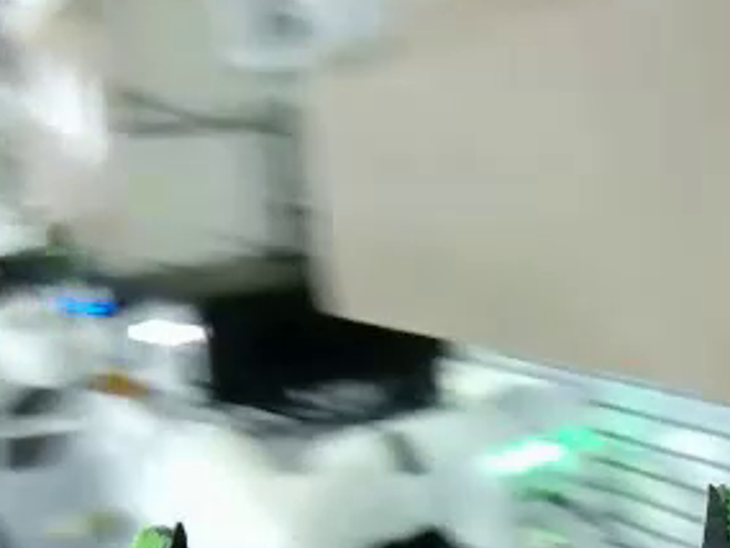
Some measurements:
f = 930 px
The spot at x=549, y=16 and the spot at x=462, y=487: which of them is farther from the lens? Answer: The spot at x=462, y=487
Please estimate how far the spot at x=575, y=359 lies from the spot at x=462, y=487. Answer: 25.1 centimetres
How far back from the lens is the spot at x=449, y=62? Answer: 81.6 centimetres
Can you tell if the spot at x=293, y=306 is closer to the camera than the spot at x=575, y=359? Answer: No
